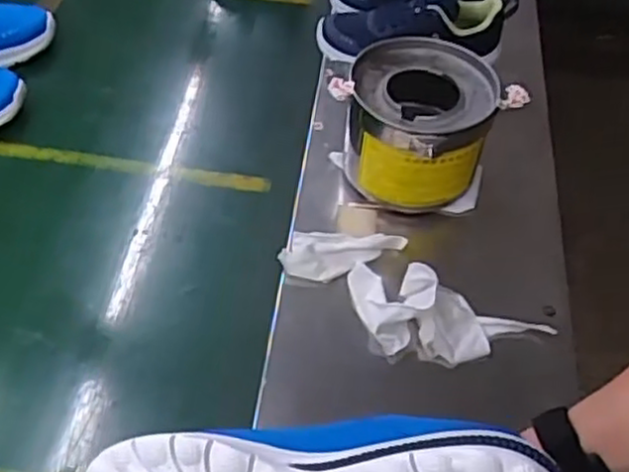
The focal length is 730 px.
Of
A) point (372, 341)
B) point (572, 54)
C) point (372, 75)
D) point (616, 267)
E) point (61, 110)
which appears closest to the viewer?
point (372, 341)

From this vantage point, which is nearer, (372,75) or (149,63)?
(372,75)

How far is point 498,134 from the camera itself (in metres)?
0.792

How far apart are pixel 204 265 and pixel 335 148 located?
0.186m

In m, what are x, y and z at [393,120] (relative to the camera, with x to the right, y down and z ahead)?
(0.070, -0.103, 0.649)

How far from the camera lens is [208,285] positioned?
0.715 meters

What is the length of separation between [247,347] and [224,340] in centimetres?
2.3

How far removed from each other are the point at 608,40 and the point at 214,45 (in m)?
1.286

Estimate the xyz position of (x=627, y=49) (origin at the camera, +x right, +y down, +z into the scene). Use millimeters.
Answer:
(789, -471, 1857)

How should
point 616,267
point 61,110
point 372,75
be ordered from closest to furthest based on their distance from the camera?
1. point 372,75
2. point 61,110
3. point 616,267

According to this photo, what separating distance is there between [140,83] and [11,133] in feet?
0.539

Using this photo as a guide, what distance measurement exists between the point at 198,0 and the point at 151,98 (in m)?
0.192

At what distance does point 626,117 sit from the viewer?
1837mm

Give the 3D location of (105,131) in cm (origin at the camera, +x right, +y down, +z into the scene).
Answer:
(-23.4, -11.7, 80.7)

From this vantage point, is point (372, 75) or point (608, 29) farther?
point (608, 29)

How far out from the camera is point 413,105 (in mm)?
715

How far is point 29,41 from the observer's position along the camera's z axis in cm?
84.0

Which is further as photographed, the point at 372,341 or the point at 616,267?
the point at 616,267

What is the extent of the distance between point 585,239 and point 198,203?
1.205 metres

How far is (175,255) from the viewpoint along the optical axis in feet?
2.363

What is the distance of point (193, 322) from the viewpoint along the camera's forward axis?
0.689 metres

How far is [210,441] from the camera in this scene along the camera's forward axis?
386 millimetres

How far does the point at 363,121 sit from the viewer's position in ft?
2.146
